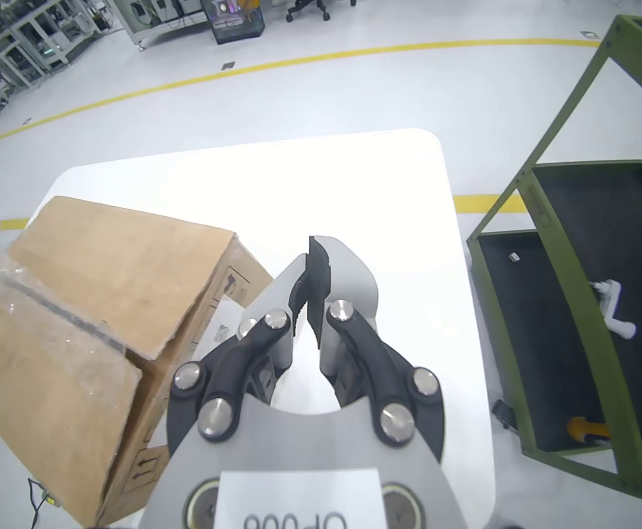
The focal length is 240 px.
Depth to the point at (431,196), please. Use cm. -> 38.0 centimeters
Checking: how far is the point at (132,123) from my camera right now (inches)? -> 73.3 inches
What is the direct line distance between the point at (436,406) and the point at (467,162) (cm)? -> 139.2 centimeters
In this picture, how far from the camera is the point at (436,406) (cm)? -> 6.2 centimeters
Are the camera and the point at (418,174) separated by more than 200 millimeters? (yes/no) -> yes
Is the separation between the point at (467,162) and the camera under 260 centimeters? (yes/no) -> yes
